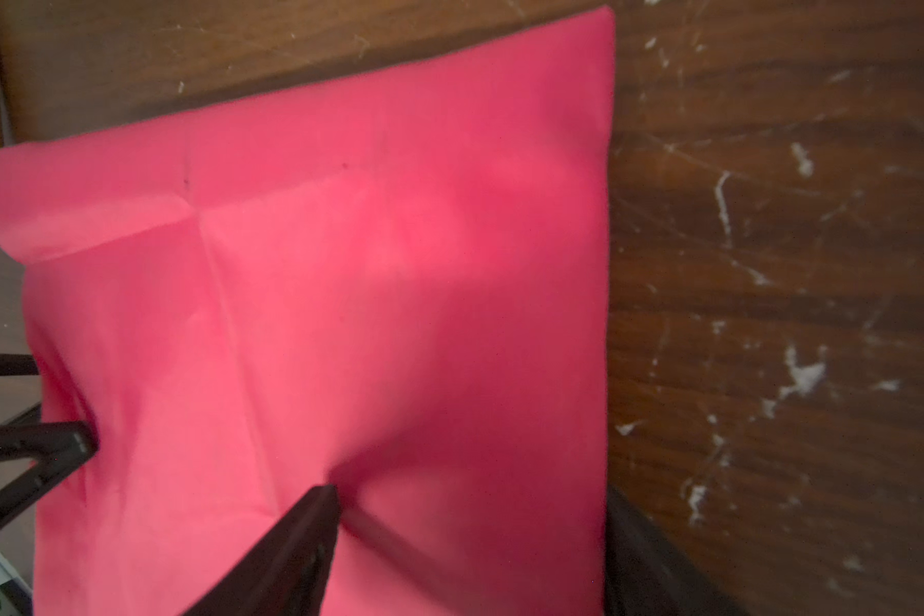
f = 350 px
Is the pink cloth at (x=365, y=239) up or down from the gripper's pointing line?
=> up
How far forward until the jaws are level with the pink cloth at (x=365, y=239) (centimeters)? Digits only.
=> 2.2
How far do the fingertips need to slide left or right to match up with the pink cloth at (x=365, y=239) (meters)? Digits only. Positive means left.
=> +0.023
